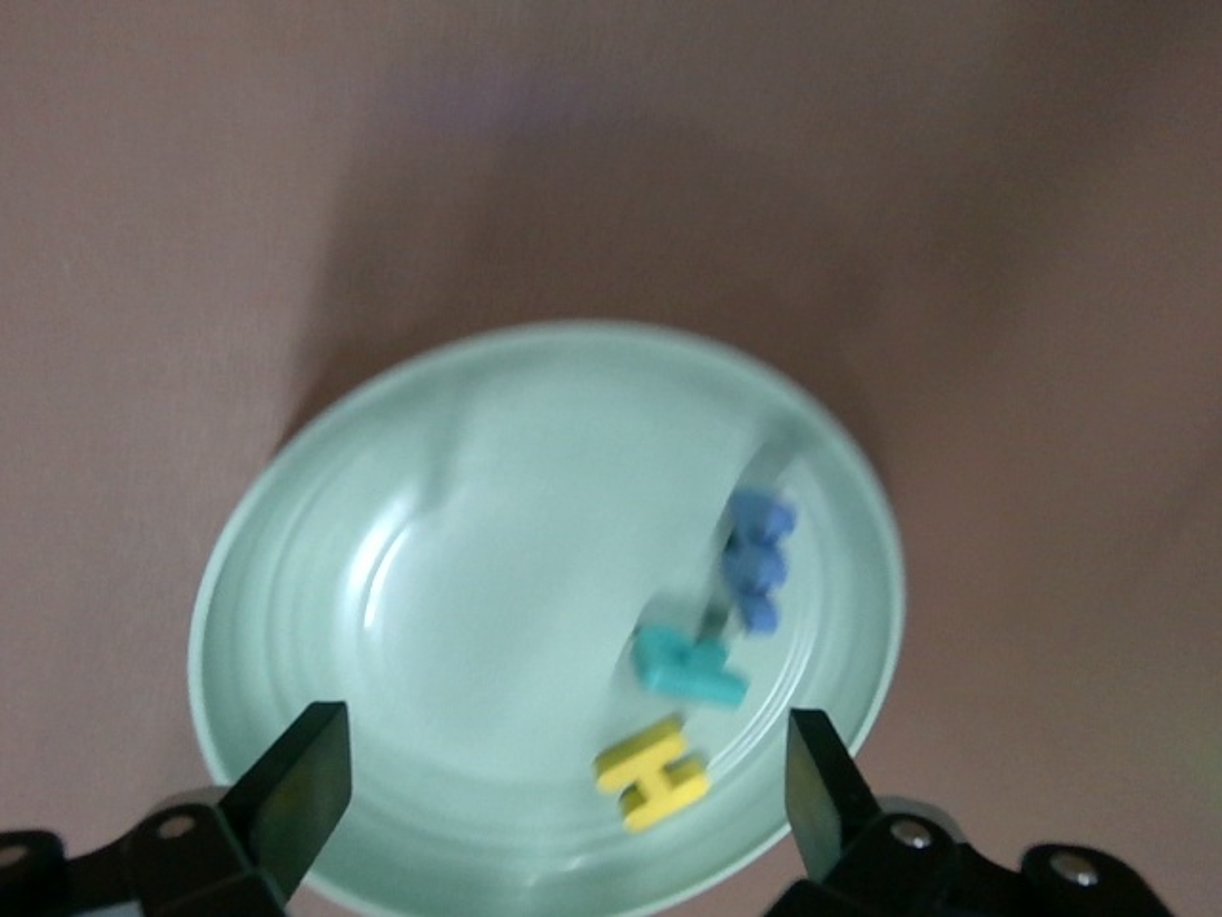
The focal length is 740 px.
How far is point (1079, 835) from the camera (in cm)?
32.0
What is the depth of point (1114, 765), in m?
0.310
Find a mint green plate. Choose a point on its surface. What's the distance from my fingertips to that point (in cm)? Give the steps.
Where the fingertips would meet: pixel (570, 746), depth ≈ 16.4 cm
Mint green plate: pixel (447, 562), depth ≈ 21.6 cm
Forward = object depth - fingertip depth = 21.6 - 16.4 = 5.2 cm
Right of the fingertips ≈ -3.9 cm
Down from the fingertips ≈ -3.4 cm
Total distance = √(forward² + right² + down²) = √(5.2² + (-3.9)² + (-3.4)²) = 7.3 cm
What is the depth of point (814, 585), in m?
0.235
